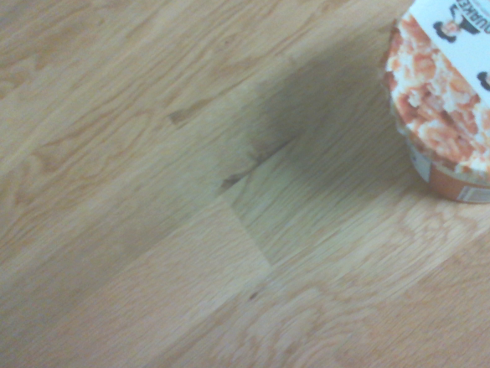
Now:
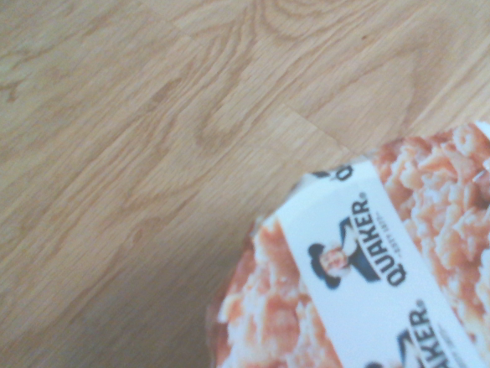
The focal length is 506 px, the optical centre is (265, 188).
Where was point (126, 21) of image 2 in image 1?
out of view
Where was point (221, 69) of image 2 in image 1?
out of view
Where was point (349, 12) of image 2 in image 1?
out of view
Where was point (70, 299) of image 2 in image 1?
[266, 31]
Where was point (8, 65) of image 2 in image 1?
out of view
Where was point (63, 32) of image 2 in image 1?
out of view
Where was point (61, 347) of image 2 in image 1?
[258, 58]
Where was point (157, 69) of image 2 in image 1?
out of view
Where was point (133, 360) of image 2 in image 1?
[303, 70]
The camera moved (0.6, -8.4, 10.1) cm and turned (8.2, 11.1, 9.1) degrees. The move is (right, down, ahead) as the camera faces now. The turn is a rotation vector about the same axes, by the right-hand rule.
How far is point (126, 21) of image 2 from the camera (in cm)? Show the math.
Match in image 1: out of view, so can't triangulate
Estimated depth ≈ 24.7 cm
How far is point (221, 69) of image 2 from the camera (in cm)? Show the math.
Match in image 1: out of view, so can't triangulate
Estimated depth ≈ 23.2 cm
